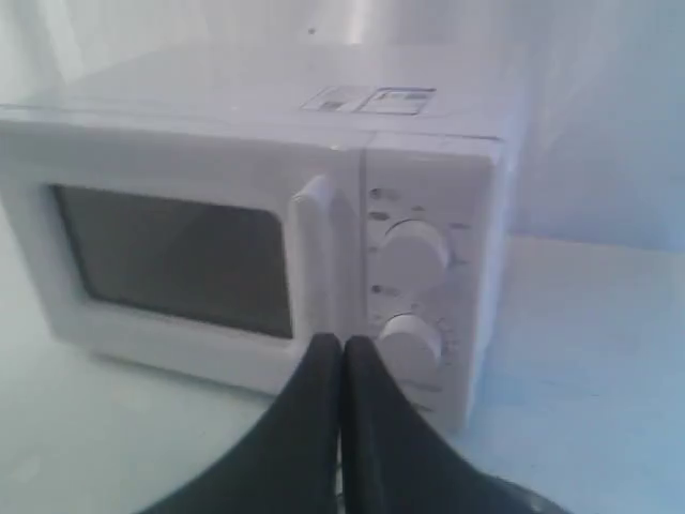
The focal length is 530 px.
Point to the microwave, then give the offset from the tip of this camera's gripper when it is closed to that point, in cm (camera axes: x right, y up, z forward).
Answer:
[214,151], offset (-8.5, 8.9, 23.8)

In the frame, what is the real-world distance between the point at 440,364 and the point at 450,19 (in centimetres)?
45.2

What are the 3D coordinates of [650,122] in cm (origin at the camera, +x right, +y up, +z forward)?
(34.9, 12.7, 60.1)

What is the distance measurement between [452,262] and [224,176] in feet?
0.54

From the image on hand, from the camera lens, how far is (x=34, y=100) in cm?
45.5

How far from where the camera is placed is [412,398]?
370 millimetres

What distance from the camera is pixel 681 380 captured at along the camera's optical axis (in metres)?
0.44

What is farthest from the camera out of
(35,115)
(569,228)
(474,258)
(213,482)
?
(569,228)

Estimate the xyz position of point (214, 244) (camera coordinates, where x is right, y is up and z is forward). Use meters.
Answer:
(-0.098, -0.007, 0.410)

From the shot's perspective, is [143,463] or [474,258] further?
[143,463]

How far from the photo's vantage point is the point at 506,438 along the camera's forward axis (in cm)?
40.6

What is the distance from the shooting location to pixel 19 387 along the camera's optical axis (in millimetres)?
518

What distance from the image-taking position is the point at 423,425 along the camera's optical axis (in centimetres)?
8.2

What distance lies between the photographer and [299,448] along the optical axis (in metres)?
0.07

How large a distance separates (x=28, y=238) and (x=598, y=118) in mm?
616

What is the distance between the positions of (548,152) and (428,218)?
1.399 feet

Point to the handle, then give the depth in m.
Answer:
[313,257], 0.332 m

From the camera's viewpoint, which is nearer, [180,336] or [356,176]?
[356,176]

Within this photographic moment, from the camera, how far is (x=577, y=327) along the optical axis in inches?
20.30
